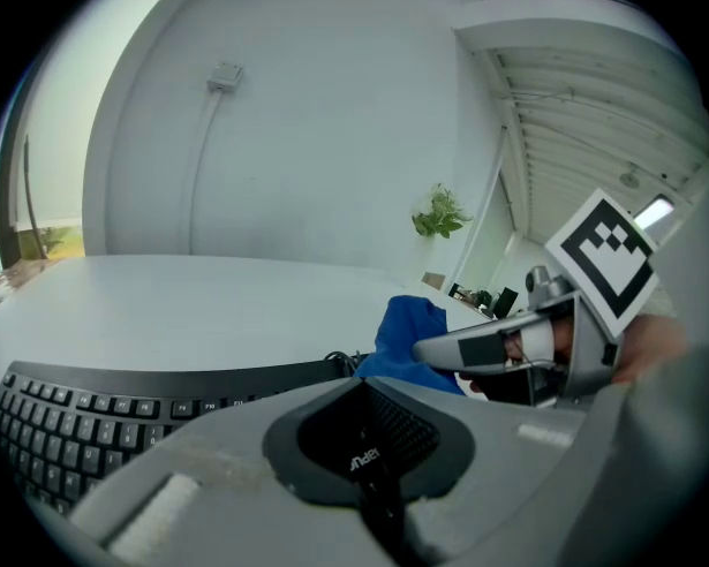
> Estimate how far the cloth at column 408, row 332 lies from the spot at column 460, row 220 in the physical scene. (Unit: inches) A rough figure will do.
It comes to 16 in.
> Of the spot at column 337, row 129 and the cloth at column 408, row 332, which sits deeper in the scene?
The spot at column 337, row 129 is the farther one.
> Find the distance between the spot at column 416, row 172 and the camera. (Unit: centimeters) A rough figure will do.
That's 76 cm.
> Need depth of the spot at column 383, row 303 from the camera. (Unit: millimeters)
The depth is 377 mm.
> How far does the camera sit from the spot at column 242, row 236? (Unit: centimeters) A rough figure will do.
I'd say 49 cm.
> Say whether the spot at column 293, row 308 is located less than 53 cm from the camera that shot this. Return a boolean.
true
